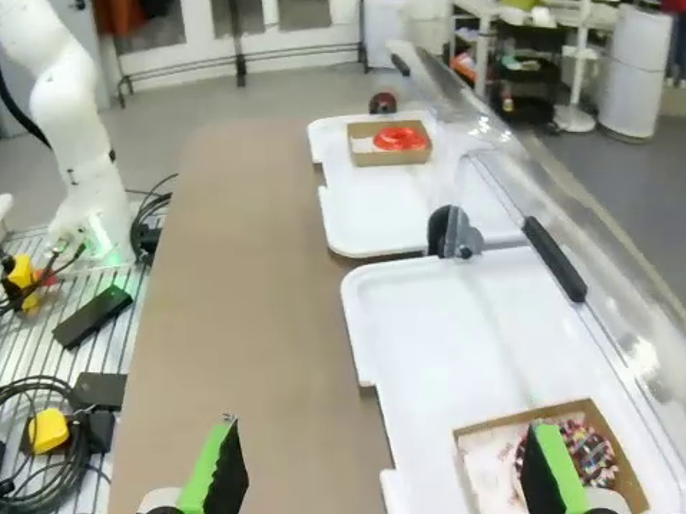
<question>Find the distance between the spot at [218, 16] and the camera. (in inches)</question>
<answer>154.1 inches.</answer>
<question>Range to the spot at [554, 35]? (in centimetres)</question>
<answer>290.0 centimetres.</answer>
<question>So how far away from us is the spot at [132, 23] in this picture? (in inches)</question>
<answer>144.0 inches.</answer>
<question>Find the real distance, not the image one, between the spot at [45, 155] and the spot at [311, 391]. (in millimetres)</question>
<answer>3673 millimetres.</answer>
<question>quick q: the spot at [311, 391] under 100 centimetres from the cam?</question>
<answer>Yes.</answer>
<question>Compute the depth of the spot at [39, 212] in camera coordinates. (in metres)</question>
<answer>2.647 metres.</answer>
